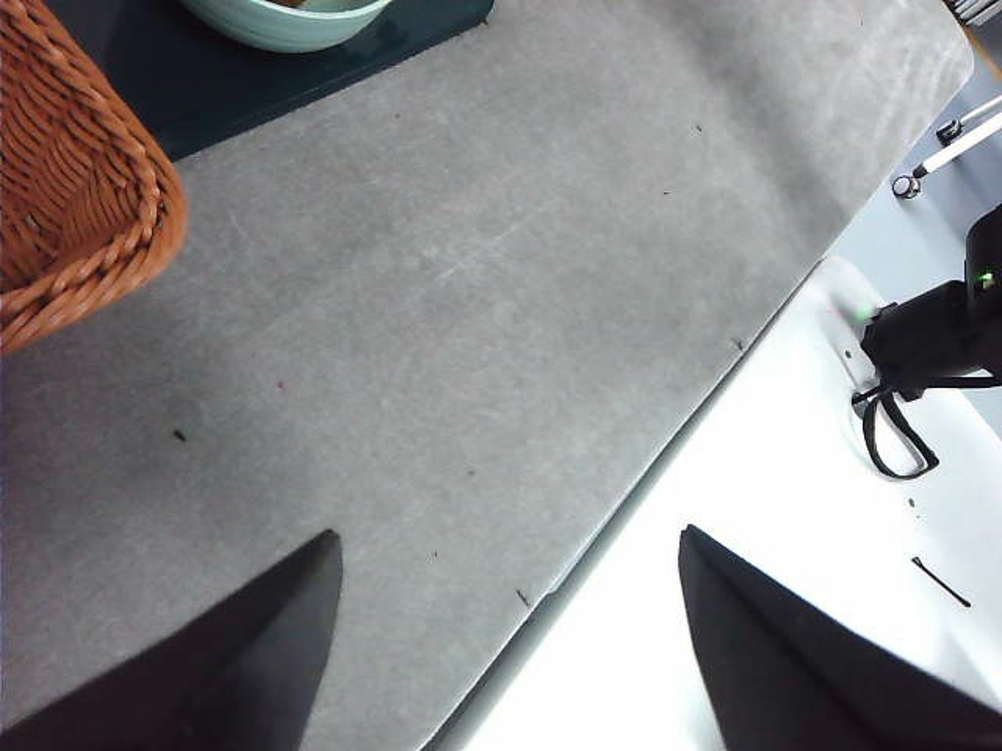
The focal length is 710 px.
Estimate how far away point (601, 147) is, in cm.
44.0
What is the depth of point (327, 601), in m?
0.112
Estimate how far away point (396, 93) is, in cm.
37.7
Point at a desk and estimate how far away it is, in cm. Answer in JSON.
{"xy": [468, 313], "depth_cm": 35.4}
